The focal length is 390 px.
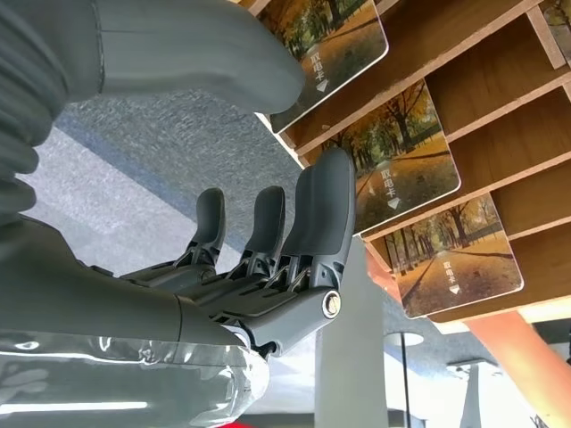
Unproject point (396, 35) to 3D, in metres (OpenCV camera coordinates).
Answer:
(0.038, -0.061, 0.129)

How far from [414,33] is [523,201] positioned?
0.236ft

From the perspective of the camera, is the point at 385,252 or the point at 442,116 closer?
the point at 442,116

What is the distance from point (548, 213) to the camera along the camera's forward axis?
0.127 metres

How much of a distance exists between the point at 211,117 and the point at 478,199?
881mm

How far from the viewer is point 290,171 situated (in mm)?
1090

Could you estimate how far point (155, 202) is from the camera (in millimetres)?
1208

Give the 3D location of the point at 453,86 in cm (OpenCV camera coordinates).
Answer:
(5.7, -4.4, 12.8)

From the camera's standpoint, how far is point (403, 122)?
13.1cm

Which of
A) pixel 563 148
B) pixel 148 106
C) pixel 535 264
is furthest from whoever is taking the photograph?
pixel 148 106

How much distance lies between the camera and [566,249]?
0.139m

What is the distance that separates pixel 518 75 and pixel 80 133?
107.6cm

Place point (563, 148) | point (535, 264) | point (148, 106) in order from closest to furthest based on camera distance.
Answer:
point (563, 148), point (535, 264), point (148, 106)

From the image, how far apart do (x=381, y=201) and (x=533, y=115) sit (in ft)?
0.192

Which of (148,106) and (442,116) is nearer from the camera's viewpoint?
(442,116)

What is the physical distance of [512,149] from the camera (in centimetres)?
12.4

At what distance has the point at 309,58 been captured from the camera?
0.125 metres

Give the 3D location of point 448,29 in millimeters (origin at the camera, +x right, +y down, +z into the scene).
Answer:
(49, -55, 112)

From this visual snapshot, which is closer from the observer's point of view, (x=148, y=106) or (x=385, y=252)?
(x=385, y=252)

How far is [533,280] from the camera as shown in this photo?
0.141m

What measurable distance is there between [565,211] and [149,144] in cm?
102.1

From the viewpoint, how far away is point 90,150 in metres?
1.042

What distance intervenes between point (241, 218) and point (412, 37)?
3.796 ft
